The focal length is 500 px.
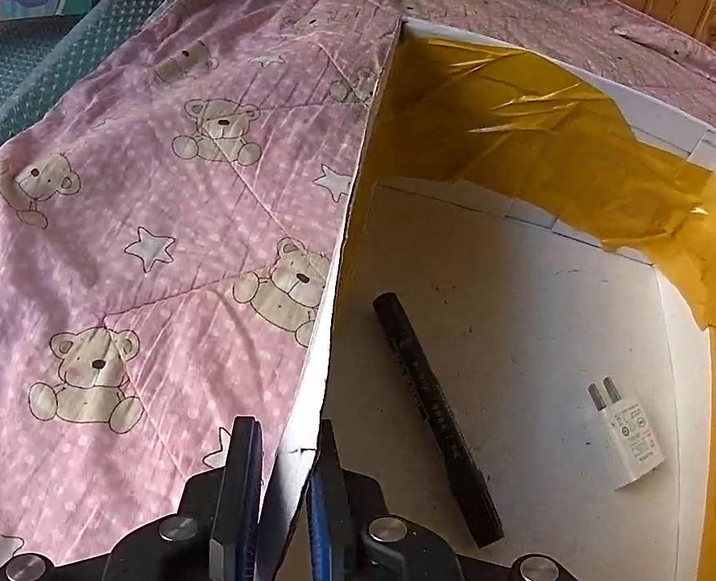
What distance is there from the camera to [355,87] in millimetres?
365

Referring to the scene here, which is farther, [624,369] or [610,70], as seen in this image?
[610,70]

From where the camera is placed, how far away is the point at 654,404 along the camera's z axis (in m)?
0.250

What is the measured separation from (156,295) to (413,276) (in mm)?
140

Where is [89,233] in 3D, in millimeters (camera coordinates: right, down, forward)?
(-153, -34, 255)

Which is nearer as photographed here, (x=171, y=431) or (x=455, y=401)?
(x=171, y=431)

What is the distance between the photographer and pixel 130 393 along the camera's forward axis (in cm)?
21.7

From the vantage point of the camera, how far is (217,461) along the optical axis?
0.205m

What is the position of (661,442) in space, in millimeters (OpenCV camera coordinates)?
(177, 83, 236)

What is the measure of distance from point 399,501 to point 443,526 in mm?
24

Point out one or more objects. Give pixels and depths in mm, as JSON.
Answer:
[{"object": "black marker", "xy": [435, 416], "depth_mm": 223}, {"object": "white plug", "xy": [630, 434], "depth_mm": 223}]

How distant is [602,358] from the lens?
26.1 centimetres

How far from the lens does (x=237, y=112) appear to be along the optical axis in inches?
12.71

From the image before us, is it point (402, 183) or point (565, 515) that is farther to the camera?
point (402, 183)

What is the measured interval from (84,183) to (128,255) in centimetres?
5.9

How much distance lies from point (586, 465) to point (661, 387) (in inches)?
3.21

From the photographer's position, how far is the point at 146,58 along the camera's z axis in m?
0.376

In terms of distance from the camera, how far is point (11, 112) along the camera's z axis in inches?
12.26
